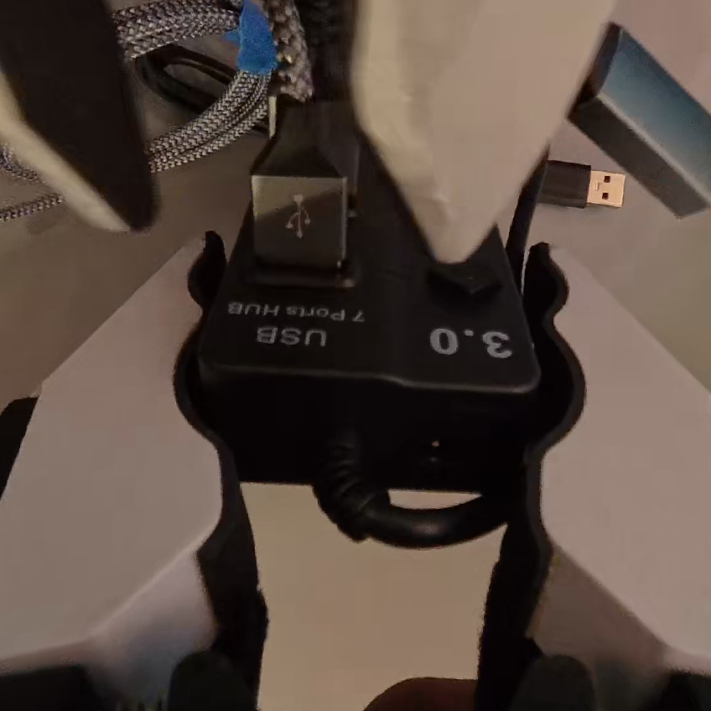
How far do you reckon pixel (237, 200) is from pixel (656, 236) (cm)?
Approx. 15.5 cm.
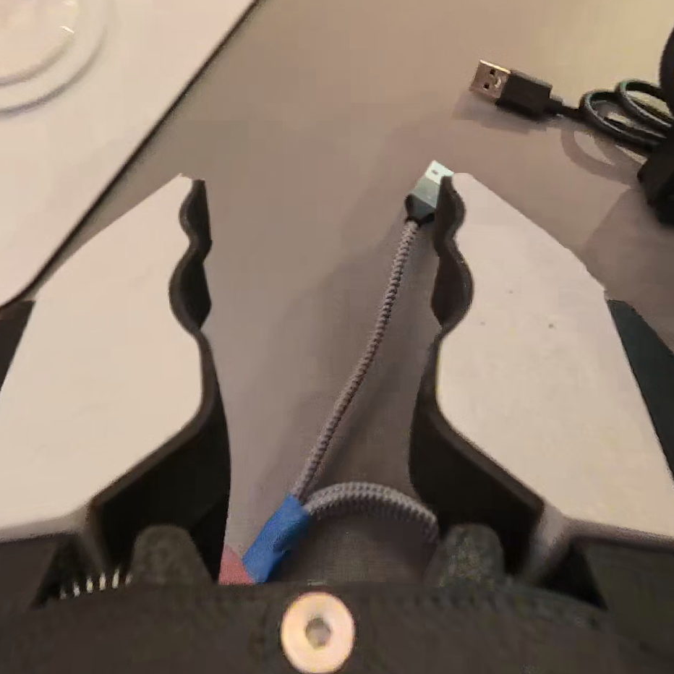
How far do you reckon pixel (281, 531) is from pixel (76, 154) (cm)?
Approx. 16.1 cm.
